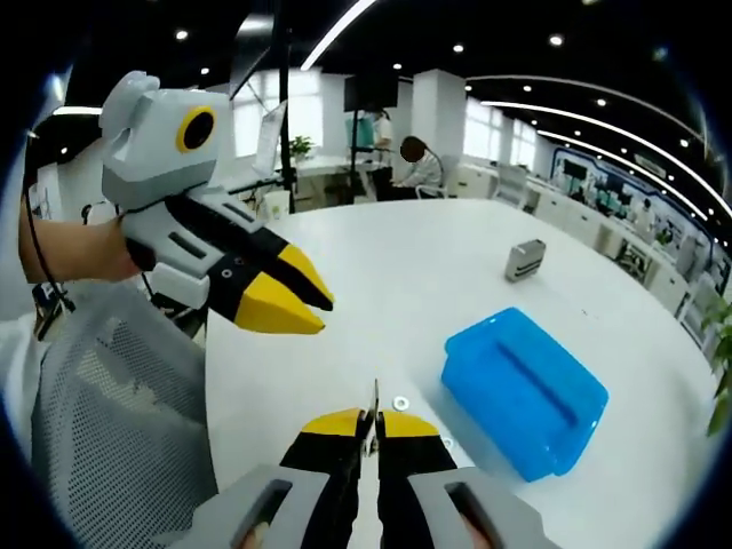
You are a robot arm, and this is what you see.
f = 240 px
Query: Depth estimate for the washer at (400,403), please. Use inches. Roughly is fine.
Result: Maybe 8 in.
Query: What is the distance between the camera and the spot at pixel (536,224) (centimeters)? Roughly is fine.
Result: The spot at pixel (536,224) sits about 75 cm away.
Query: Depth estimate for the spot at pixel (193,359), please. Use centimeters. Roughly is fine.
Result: Approximately 23 cm.
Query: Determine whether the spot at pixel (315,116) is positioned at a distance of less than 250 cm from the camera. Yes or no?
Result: no
